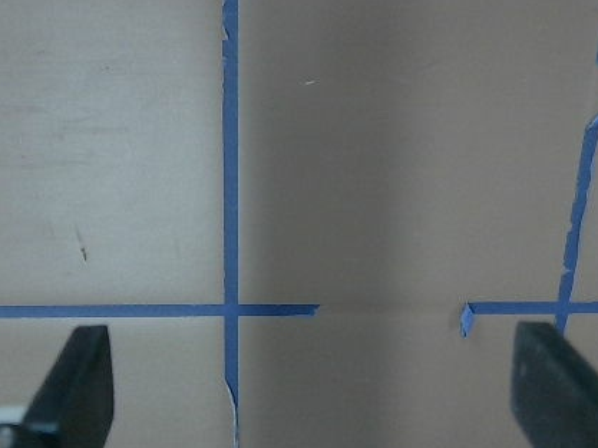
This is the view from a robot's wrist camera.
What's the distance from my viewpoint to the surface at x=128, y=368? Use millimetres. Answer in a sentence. The surface at x=128, y=368 appears at a camera distance of 496 mm.
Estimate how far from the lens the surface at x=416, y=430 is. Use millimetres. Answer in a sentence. The surface at x=416, y=430 is at a depth of 532 mm.
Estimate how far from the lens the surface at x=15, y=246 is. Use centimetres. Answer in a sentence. The z-distance from the camera to the surface at x=15, y=246 is 45.3 cm.
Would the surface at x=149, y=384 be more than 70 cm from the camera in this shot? No.
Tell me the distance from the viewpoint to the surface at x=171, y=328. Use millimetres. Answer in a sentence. In this image, the depth of the surface at x=171, y=328 is roughly 485 mm.
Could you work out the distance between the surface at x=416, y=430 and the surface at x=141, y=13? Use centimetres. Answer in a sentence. The 3D distance between the surface at x=416, y=430 and the surface at x=141, y=13 comes to 36.6 cm.
